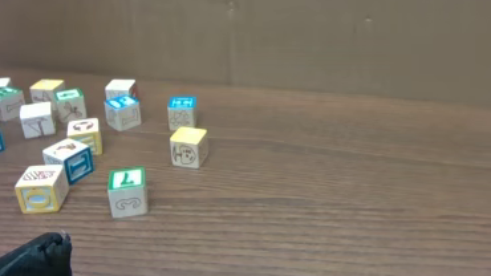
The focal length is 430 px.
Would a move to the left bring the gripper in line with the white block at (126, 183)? Yes
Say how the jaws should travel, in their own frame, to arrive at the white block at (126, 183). Left 0.152 m, down 0.147 m, forward 0.233 m
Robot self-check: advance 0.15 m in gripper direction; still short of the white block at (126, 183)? Yes
